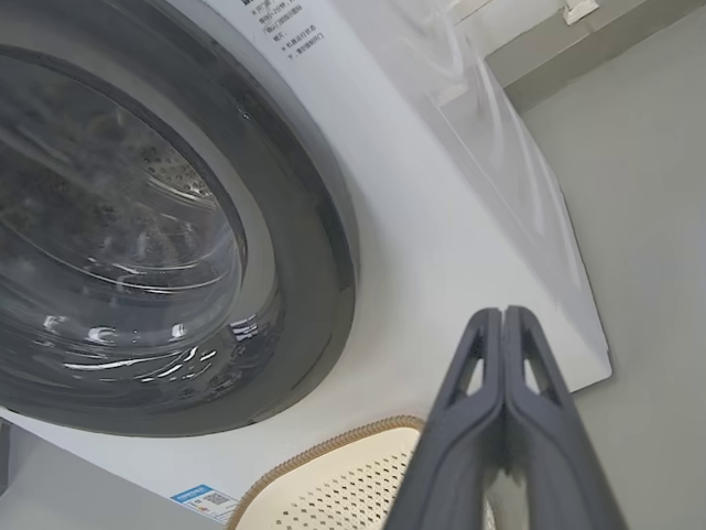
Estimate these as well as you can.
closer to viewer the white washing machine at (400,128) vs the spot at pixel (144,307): The white washing machine at (400,128)
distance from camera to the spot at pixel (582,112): 94.1 cm
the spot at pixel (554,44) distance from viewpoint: 100.9 cm
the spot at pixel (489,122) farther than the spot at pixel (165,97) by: 17.4 cm
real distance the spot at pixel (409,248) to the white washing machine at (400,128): 10.8 cm
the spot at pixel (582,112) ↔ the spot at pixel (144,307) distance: 78.9 cm
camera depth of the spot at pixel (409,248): 44.0 cm
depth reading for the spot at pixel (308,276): 42.2 cm
